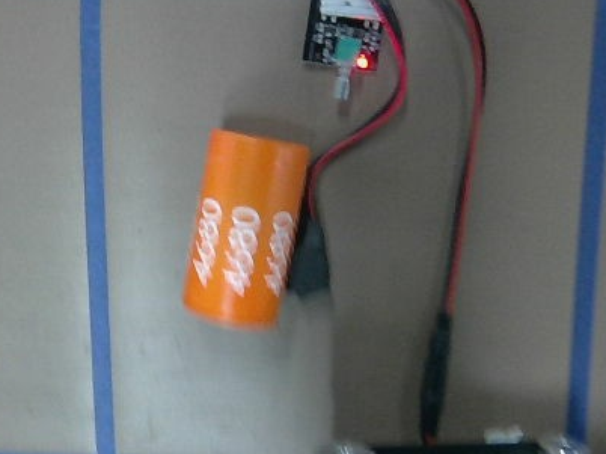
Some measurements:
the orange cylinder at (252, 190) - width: 0.046 m
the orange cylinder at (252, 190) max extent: 0.086 m
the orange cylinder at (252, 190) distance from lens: 0.308 m
